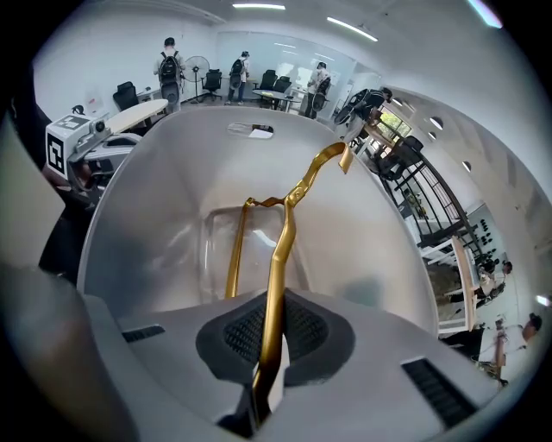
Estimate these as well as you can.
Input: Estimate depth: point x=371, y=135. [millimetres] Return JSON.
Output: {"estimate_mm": 1912}
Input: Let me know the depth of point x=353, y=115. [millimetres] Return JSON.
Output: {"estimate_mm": 1939}
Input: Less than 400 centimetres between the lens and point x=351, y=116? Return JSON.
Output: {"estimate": true}
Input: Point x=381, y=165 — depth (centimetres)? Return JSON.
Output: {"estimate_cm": 194.9}
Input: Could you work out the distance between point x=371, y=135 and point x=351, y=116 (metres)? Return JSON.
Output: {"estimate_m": 0.584}
